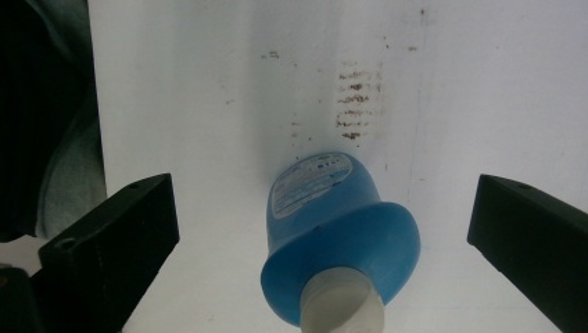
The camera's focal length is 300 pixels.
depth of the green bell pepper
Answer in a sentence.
I can't see the green bell pepper here.
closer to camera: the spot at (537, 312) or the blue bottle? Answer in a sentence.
The blue bottle sits closer.
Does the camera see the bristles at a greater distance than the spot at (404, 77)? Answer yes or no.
No bristles in view, so I can't say.
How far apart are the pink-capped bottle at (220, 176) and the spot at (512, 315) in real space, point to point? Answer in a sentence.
I don't see a pink-capped bottle.
